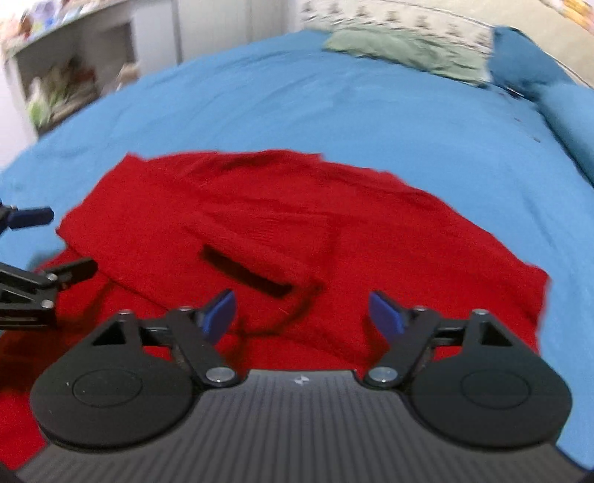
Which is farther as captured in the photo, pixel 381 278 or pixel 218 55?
pixel 218 55

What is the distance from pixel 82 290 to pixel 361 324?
0.214 m

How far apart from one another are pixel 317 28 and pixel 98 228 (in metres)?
1.398

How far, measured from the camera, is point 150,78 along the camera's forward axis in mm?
580

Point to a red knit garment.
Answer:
(297, 207)

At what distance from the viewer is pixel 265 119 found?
409 millimetres

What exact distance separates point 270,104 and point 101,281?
0.407 m

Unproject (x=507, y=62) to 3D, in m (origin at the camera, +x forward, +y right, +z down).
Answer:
(0.762, 0.900, -0.757)

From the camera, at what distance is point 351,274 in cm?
20.1

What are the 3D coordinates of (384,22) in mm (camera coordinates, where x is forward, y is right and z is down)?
(975, 396, -1010)

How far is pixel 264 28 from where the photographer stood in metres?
1.199

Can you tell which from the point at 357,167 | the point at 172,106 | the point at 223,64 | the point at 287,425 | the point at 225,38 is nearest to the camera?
the point at 287,425

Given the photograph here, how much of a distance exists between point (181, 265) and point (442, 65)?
105.7cm

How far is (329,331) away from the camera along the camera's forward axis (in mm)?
166

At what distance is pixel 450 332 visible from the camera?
0.082 meters

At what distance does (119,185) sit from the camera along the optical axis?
0.255 metres

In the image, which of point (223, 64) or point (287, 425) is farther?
point (223, 64)

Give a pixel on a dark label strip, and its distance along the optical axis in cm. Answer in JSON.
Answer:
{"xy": [244, 275], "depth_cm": 18.5}

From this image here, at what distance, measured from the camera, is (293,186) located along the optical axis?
27.3 cm
